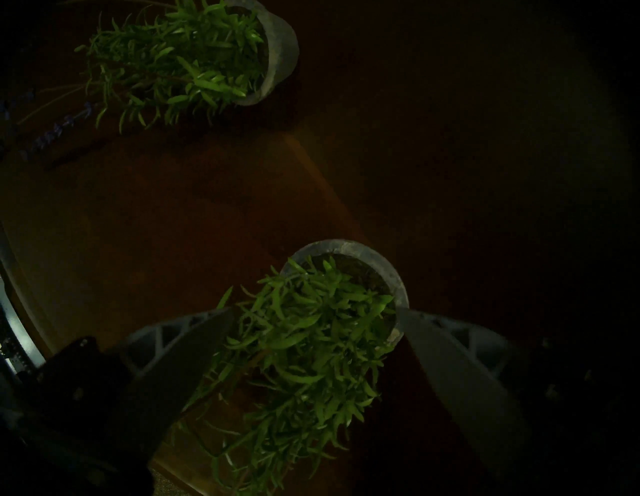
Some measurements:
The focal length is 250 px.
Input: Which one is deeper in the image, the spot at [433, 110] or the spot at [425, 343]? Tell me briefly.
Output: The spot at [433, 110] is more distant.
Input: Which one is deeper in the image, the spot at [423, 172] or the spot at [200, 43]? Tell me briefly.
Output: The spot at [423, 172] is more distant.
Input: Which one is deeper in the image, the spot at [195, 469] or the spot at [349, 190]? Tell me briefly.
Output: The spot at [349, 190] is more distant.
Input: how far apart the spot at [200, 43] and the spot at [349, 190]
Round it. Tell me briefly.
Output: ~20 cm
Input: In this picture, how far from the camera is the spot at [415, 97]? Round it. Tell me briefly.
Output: The spot at [415, 97] sits about 20 cm away.
